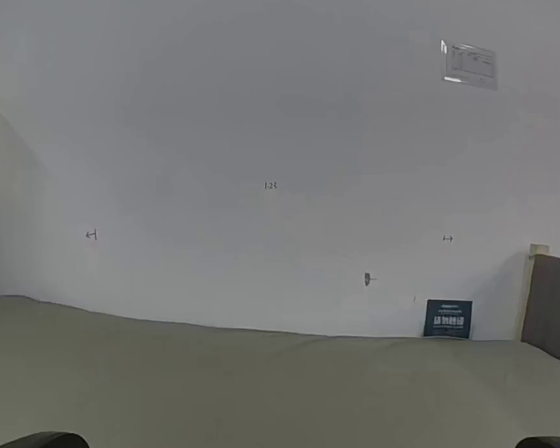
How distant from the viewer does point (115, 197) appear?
3.990 feet

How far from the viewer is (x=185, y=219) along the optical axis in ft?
3.949

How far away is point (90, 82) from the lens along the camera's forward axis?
1.212 m

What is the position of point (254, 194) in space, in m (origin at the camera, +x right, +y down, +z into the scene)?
(-0.083, -0.096, 1.190)

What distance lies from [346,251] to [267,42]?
764 mm

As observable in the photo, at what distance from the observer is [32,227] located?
1238 mm

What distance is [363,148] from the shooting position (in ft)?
3.838

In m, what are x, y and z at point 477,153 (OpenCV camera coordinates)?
(0.682, -0.258, 1.149)

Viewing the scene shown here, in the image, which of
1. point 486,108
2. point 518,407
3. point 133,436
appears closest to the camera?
point 133,436

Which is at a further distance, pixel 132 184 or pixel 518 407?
pixel 132 184

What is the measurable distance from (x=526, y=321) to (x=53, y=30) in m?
2.132

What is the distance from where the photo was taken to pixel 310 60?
117.1 centimetres

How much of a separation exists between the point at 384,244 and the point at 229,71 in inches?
30.97

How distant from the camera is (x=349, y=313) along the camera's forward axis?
1.184 m

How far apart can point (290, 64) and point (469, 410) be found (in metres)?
1.132

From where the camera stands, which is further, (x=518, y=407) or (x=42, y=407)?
(x=518, y=407)

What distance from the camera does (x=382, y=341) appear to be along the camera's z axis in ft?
3.493

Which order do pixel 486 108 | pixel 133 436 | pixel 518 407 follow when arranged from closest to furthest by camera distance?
1. pixel 133 436
2. pixel 518 407
3. pixel 486 108

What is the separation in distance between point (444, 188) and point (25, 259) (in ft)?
5.244

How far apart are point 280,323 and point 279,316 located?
0.084ft

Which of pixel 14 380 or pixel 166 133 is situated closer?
pixel 14 380

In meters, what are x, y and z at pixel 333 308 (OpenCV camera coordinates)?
(0.178, 0.282, 1.186)

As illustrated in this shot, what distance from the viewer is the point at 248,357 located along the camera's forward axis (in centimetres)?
90.0
